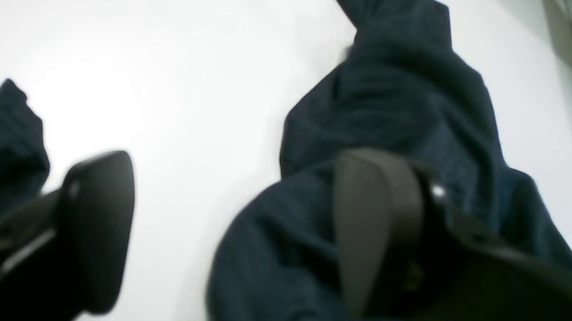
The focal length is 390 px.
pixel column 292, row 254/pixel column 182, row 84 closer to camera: pixel column 292, row 254
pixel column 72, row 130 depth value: 16 centimetres
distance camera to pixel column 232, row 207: 19 centimetres
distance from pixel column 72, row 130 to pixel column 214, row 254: 8 centimetres
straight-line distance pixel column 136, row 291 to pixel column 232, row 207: 6 centimetres
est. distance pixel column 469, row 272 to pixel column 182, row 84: 17 centimetres
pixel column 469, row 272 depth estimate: 7 centimetres
